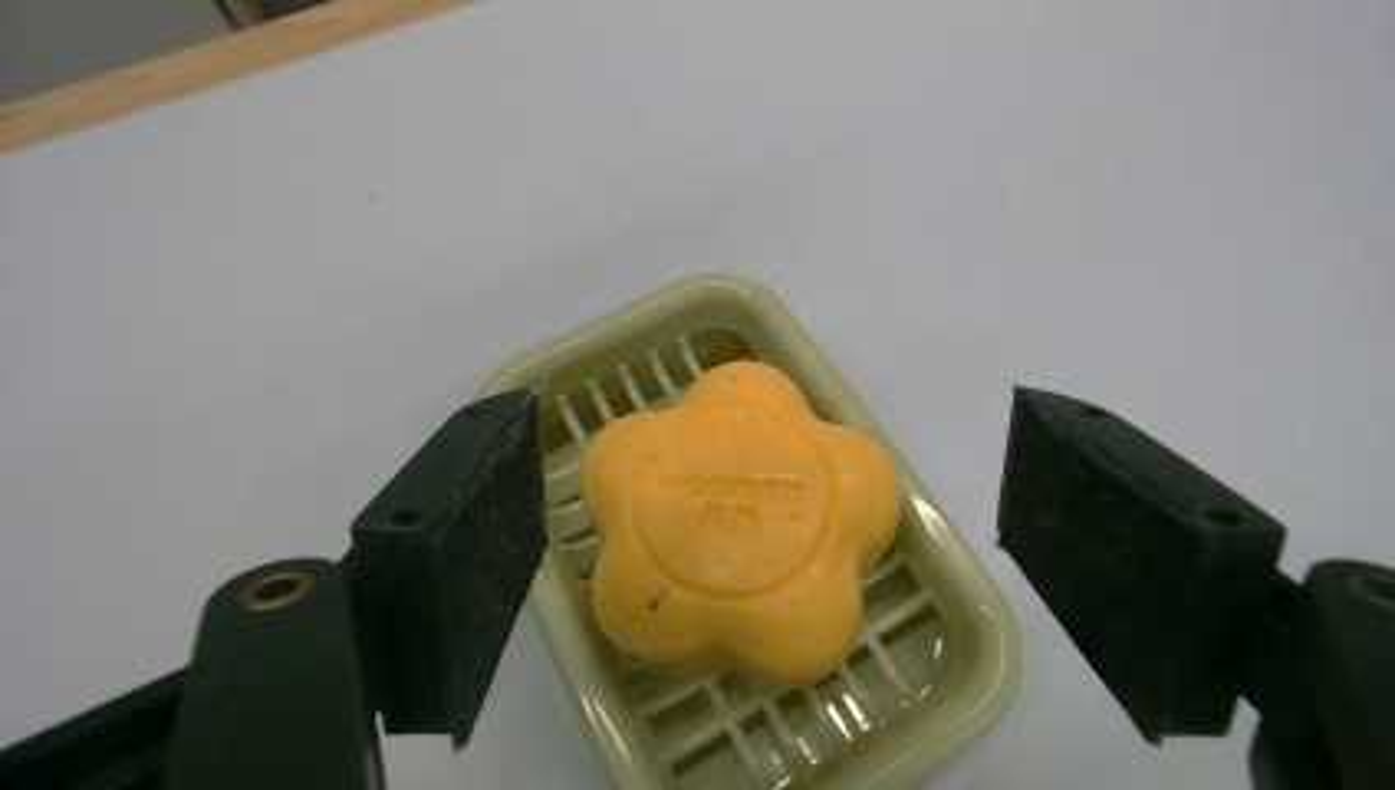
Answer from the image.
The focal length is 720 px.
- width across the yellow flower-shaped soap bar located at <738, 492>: 59 millimeters
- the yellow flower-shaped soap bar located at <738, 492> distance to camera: 125 millimeters
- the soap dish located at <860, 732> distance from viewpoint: 146 millimeters
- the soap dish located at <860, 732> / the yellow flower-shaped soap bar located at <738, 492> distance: 62 millimeters
